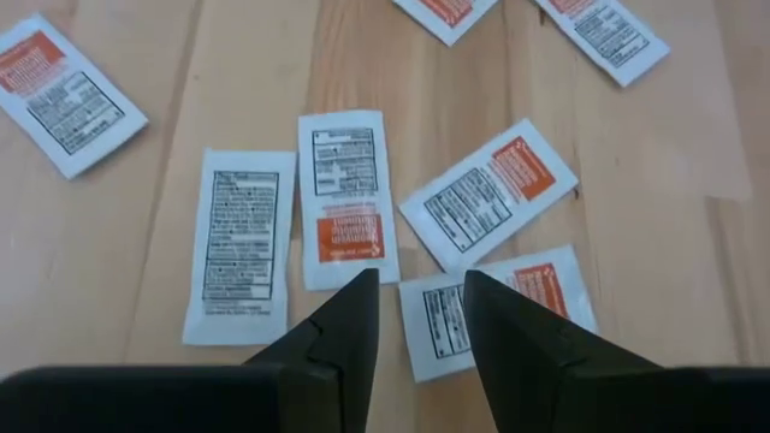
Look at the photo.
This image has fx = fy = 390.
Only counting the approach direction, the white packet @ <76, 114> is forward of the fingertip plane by 4.0 centimeters.
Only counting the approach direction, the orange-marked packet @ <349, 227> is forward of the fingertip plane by 2.7 centimeters.
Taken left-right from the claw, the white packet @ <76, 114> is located 11.6 centimeters left.
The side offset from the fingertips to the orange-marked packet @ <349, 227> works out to 2.3 centimeters left.
